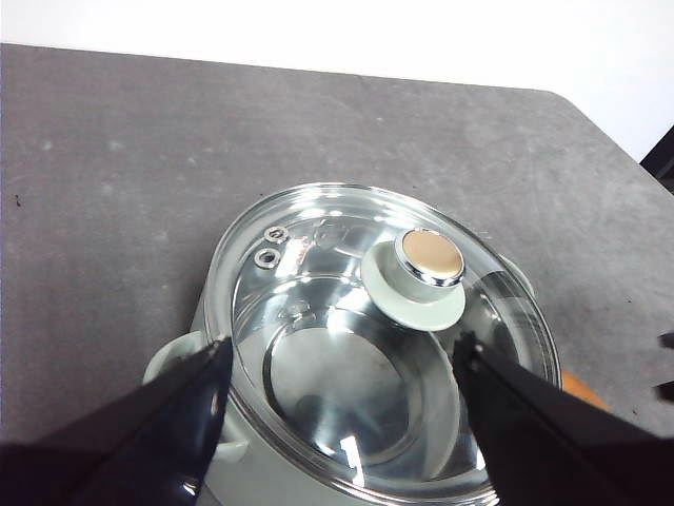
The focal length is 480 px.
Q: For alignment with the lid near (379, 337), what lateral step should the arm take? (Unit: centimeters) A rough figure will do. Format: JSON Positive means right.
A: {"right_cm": 3}
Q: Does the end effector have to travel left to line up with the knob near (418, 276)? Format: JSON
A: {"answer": false}
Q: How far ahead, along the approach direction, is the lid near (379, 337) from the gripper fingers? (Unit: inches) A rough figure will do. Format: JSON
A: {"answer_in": 11}
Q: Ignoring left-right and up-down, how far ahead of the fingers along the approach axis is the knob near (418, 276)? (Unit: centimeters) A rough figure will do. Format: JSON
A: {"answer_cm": 13}
